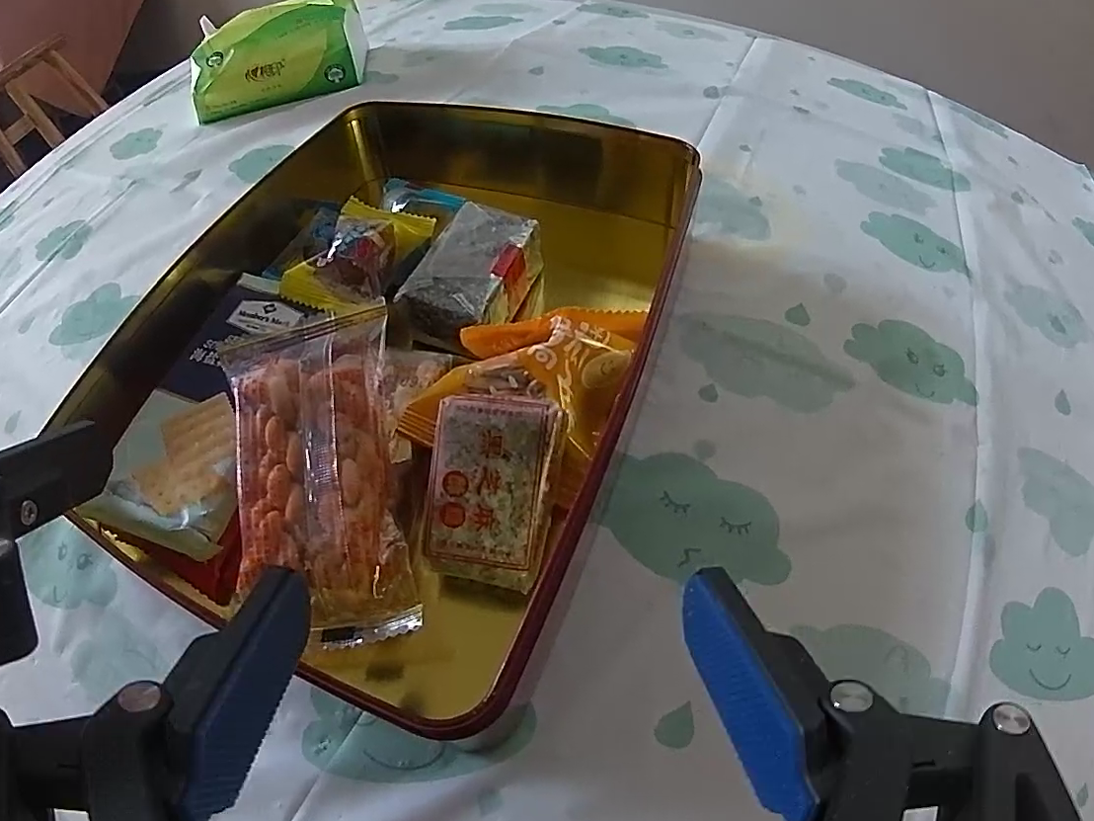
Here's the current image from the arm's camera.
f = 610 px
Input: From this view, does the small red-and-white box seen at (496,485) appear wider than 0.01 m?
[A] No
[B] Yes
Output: B
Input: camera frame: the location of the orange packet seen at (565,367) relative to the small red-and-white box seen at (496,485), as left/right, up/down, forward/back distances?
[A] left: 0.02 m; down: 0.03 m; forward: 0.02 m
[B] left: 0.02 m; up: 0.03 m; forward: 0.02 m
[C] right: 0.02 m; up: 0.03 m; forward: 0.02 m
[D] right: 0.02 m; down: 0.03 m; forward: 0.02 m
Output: C
